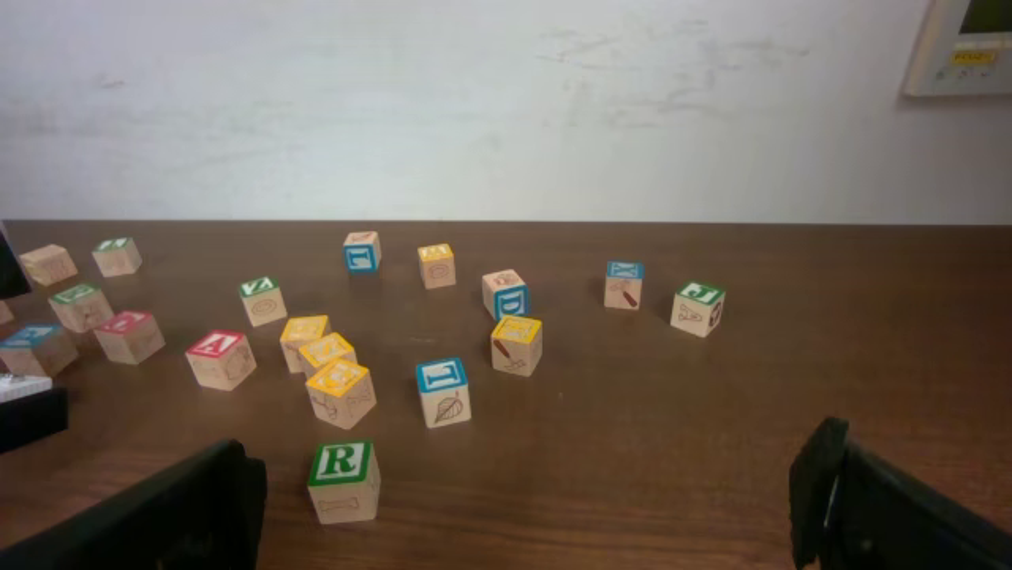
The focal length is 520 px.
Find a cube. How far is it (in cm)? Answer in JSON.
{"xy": [440, 374], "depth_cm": 33.7}
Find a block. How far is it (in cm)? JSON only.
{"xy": [345, 467], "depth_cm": 27.4}
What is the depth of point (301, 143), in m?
0.62
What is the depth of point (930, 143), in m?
0.55
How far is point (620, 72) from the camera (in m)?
0.55
